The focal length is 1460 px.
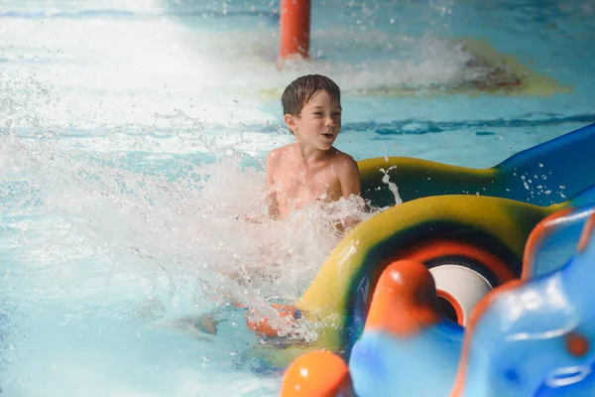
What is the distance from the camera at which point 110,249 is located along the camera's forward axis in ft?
13.8

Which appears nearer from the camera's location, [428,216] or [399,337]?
[399,337]

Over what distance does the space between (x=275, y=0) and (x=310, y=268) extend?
40.5 ft

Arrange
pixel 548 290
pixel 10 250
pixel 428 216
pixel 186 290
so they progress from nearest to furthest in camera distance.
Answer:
pixel 548 290
pixel 428 216
pixel 186 290
pixel 10 250

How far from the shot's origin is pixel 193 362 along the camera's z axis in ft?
12.0

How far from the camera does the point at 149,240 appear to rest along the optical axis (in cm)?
401

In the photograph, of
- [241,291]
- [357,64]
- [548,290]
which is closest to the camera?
[548,290]

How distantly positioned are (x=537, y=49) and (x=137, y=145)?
217 inches

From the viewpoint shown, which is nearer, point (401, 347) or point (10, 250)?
point (401, 347)

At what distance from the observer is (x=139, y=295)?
4386 mm

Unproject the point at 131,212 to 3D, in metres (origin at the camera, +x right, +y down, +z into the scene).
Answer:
(-0.48, 0.04, 4.17)

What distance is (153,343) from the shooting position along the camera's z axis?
382 centimetres

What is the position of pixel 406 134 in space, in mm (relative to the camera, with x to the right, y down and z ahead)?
(622, -366, 8341)

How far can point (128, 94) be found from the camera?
33.4ft

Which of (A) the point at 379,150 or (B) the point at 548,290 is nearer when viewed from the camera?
(B) the point at 548,290

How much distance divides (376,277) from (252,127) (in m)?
5.52

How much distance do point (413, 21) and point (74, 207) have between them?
994 cm

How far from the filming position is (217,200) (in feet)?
15.7

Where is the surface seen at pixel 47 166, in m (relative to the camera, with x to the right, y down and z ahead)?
(-0.79, -0.10, 4.61)

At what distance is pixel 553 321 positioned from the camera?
1.93m

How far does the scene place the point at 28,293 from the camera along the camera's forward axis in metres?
4.42

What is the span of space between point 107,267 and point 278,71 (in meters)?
6.20

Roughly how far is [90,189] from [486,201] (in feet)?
5.22
